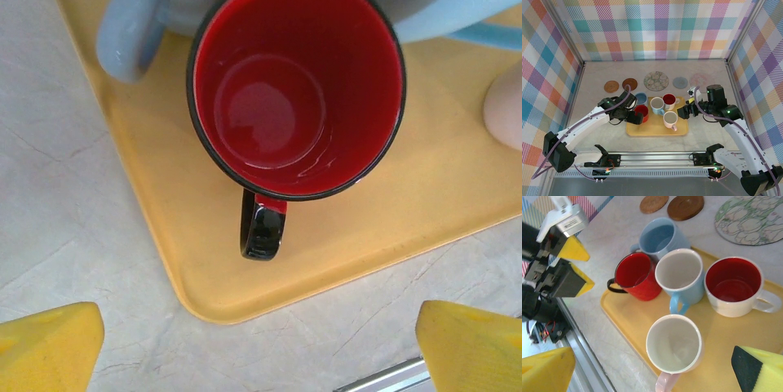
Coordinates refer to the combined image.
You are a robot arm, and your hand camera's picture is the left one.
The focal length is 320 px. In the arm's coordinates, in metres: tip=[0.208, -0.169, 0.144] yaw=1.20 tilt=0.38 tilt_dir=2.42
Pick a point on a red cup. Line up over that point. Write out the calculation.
Red cup: at (298, 93)
Spot straight below the gripper: (232, 230)
Error right in the picture ≈ 0.041 m
Error up in the picture ≈ 0.088 m
Picture right, in the arm's axes = (cos(yaw), sin(yaw)) = (cos(1.20), sin(1.20)) = (0.362, 0.932)
Picture up, in the arm's axes = (-sin(yaw), cos(yaw)) = (-0.932, 0.362)
Move = error right × picture right + error up × picture up = 0.041 × (0.362, 0.932) + 0.088 × (-0.932, 0.362) = (-0.067, 0.070) m
New position = tip + move = (0.208, -0.169) + (-0.067, 0.070) = (0.141, -0.099) m
Length of the move = √((-0.067)² + 0.070²) = 0.097 m
Lined up to begin with (within 0.02 m)? 0.097 ≥ 0.02, so no
